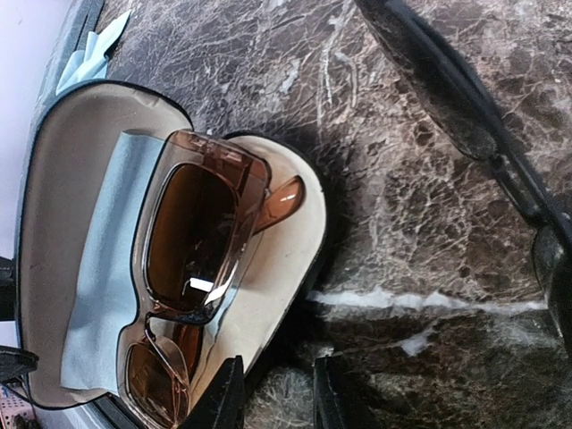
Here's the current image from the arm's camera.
In the pointing direction, the distance still to close between the jaws and the light blue cloth at [86, 64] is 23cm.
Taken left-right from the claw, the light blue cloth at [86, 64] is located 20cm left.
